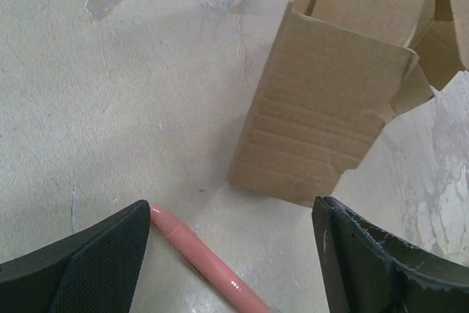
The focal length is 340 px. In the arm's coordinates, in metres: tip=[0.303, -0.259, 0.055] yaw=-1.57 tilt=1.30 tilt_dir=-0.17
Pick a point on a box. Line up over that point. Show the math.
Box: at (381, 32)
Where the gripper would land: (193, 219)
Error right in the picture: about 0.020 m
Error up in the picture: about 0.053 m
Picture right, in the arm's axes = (cos(yaw), sin(yaw)) = (cos(-1.57), sin(-1.57)) = (0.001, -1.000)
Picture up, in the arm's axes = (-sin(yaw), cos(yaw)) = (1.000, 0.001)
Move = error right * picture right + error up * picture up = 0.020 * (0.001, -1.000) + 0.053 * (1.000, 0.001) = (0.053, -0.020) m
Target = tip + move = (0.303, -0.259) + (0.053, -0.020) = (0.356, -0.279) m
Distance to move = sqrt(0.053^2 + (-0.020)^2) = 0.057 m
Already lined up (within 0.02 m)? 0.057 >= 0.02, so no
